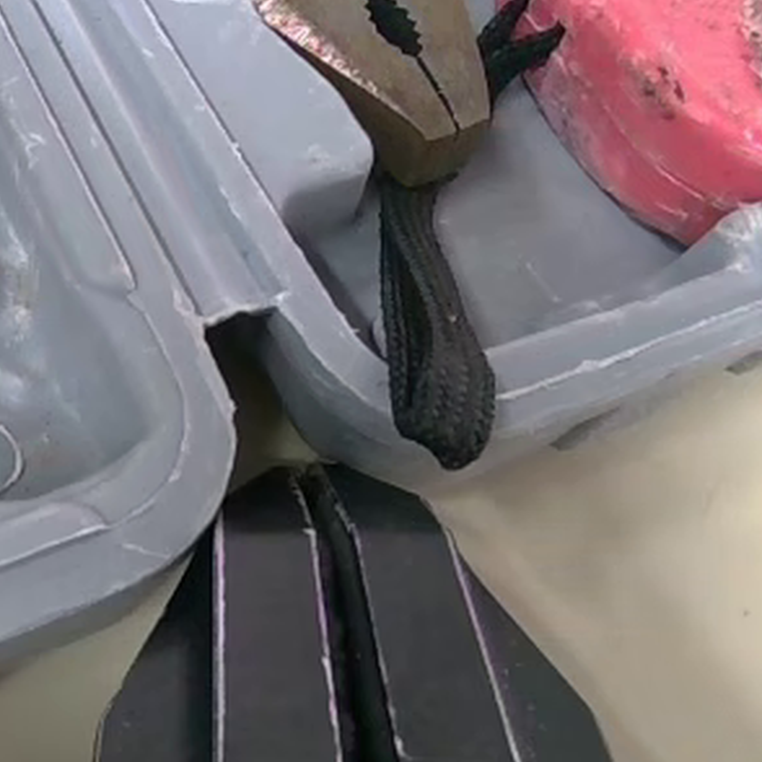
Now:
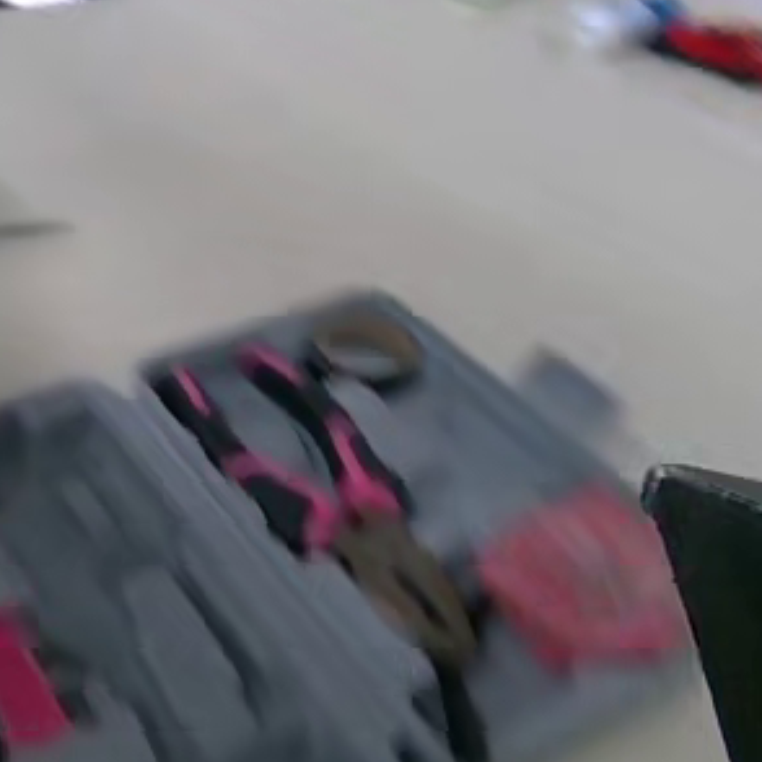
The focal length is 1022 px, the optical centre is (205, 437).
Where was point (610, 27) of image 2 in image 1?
out of view
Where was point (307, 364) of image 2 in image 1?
out of view
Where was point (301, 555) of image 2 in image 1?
out of view
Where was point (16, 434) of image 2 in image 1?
out of view
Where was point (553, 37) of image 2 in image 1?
out of view
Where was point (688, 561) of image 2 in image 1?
on the gripper
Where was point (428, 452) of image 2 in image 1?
out of view
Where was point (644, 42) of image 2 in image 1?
out of view
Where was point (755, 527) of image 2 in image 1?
on the gripper
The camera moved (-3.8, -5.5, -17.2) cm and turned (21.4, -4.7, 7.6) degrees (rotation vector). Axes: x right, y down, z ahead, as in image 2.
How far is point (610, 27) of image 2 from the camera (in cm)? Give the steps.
Match in image 1: out of view, so can't triangulate
Depth: about 68.0 cm
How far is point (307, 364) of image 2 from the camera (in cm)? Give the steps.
Match in image 1: out of view, so can't triangulate
Depth: about 38.2 cm
